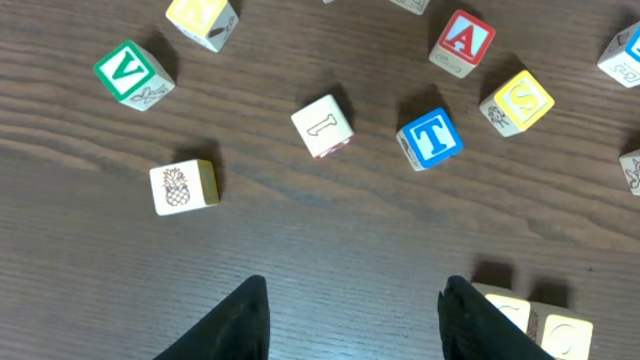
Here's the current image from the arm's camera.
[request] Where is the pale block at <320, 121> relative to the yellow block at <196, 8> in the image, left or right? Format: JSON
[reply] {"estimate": "right"}
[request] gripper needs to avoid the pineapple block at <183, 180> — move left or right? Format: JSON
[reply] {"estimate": "right"}
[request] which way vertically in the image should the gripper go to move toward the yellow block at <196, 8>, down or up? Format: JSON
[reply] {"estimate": "up"}
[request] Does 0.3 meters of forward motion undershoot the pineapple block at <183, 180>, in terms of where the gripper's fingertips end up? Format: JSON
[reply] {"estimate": false}
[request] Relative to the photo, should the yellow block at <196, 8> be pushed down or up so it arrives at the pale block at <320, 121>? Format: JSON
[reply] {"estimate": "down"}
